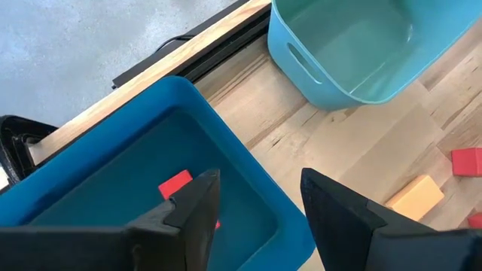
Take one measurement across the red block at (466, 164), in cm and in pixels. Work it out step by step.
Physical size ≈ 3.1 cm
Edges: (466, 148), (466, 175)
Size in the image = 175 - 148 = 27 px
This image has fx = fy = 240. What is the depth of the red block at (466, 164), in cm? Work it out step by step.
Distance = focal length * physical size / size in the image = 240 * 3.1 / 27 = 27.6 cm
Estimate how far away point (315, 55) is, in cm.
28.9
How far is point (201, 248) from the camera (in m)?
0.075
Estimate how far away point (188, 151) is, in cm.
25.4
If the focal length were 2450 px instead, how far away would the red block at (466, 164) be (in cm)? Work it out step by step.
Distance = focal length * physical size / size in the image = 2450 * 3.1 / 27 = 281.3 cm
